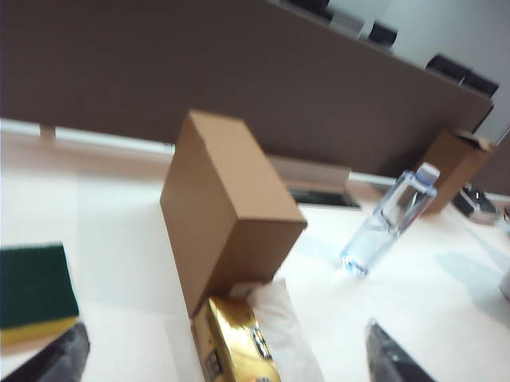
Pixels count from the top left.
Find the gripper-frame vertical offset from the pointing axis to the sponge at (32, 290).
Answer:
18.4 cm down
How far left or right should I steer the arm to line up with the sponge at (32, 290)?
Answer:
22.2 cm left
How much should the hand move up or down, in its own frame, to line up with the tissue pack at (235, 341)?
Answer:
24.1 cm down
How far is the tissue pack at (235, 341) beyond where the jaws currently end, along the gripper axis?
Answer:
19.1 cm
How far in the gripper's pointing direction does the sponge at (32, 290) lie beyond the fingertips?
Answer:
20.3 cm
